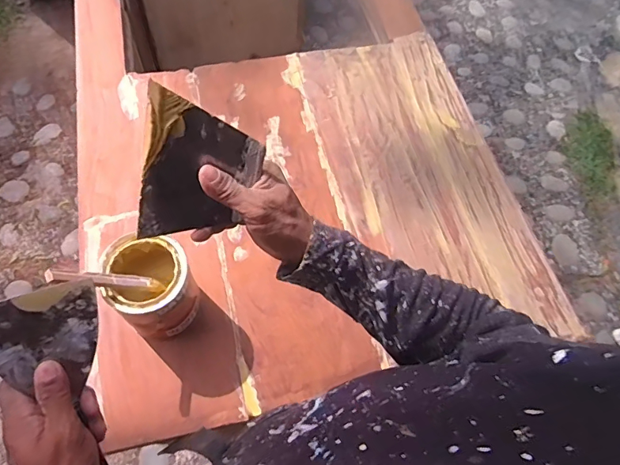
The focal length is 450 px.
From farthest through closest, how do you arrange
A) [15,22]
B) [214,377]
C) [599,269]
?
[15,22]
[599,269]
[214,377]

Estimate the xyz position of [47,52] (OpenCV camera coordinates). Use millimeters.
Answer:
(-1335, -914, 2183)

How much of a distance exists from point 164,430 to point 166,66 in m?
1.621

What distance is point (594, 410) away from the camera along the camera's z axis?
0.248 metres

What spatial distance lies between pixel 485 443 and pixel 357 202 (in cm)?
54.3

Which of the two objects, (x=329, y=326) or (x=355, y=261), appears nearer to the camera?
(x=355, y=261)

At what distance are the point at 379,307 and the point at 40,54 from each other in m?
2.457

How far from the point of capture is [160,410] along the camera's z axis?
58.5 centimetres

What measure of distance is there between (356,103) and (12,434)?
0.752 m

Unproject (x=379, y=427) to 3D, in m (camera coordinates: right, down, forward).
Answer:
(0.048, 0.135, 0.314)

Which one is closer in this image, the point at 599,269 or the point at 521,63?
the point at 599,269

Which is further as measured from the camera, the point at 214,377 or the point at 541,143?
the point at 541,143

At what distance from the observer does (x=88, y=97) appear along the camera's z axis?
82.0 cm

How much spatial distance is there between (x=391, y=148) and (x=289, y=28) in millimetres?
1380

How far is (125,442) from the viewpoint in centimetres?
56.7

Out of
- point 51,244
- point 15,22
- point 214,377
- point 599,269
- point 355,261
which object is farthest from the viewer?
point 15,22

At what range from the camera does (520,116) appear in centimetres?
237.1

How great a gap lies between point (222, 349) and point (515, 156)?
205.1cm

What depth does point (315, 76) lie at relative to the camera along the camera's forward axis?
900mm

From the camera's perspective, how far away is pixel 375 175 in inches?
31.75

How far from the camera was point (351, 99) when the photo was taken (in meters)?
0.881

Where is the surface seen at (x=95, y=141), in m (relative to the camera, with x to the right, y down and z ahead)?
(-0.390, -0.165, 0.788)

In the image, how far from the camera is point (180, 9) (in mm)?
1722
